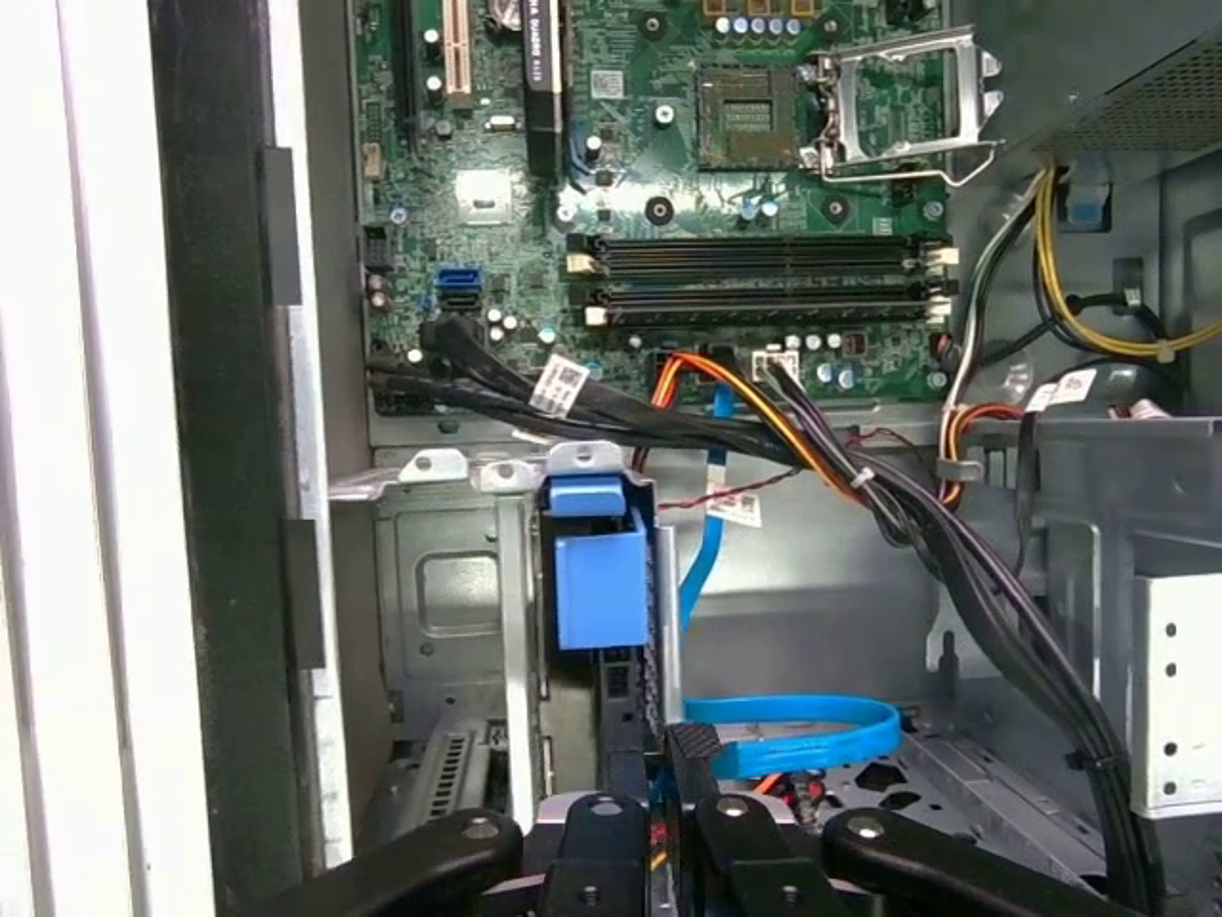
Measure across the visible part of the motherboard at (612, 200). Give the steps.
Physical size ≈ 24.2 cm
Endpoints: (361, 200), (944, 200)
Size in the image = 944 − 361 = 583 px
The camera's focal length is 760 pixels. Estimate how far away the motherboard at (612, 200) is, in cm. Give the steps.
Depth = focal length × physical size ÷ size in the image = 760 × 24.2 ÷ 583 = 31.5 cm
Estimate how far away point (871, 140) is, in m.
0.317
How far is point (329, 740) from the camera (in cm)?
16.2
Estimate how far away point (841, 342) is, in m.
0.316
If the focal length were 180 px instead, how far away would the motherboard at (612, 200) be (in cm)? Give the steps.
Depth = focal length × physical size ÷ size in the image = 180 × 24.2 ÷ 583 = 7.5 cm
